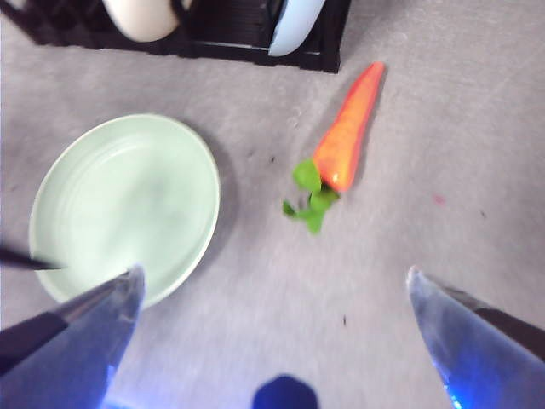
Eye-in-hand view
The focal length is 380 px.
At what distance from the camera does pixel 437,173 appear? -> Close to 35.0 cm.
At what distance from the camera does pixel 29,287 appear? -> Close to 39.8 cm.
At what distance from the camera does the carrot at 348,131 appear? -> Close to 34.7 cm.
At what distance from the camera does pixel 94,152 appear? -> Close to 41.2 cm.
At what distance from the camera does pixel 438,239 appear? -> Close to 33.4 cm.
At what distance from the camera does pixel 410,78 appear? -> Close to 38.3 cm.
